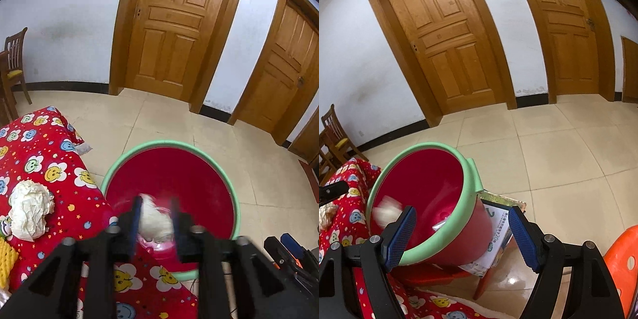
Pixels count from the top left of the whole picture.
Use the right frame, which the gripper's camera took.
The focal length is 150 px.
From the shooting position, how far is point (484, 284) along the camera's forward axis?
0.39 meters

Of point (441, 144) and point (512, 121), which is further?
point (512, 121)

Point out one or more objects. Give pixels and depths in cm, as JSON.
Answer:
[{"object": "red bucket", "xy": [428, 196], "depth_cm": 39.7}]

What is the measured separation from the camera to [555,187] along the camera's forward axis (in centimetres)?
73.4

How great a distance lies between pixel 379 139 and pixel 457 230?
2.12 metres

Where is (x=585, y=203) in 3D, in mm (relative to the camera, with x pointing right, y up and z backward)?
(555, -208, -609)

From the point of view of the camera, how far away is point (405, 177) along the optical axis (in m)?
0.34

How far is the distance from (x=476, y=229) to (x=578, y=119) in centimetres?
131.8

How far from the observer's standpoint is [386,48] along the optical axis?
39.21 inches

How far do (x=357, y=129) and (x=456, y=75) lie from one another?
5.276 ft

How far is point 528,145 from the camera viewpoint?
3.375ft

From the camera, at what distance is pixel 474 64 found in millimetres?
1362

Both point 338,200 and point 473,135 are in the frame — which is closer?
point 338,200

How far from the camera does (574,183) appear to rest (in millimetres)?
711

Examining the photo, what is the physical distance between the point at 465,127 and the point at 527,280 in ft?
4.32

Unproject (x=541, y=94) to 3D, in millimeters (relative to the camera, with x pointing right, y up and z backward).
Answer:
(636, 649, -1325)

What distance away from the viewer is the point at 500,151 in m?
1.06

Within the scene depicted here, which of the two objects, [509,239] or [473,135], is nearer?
[509,239]
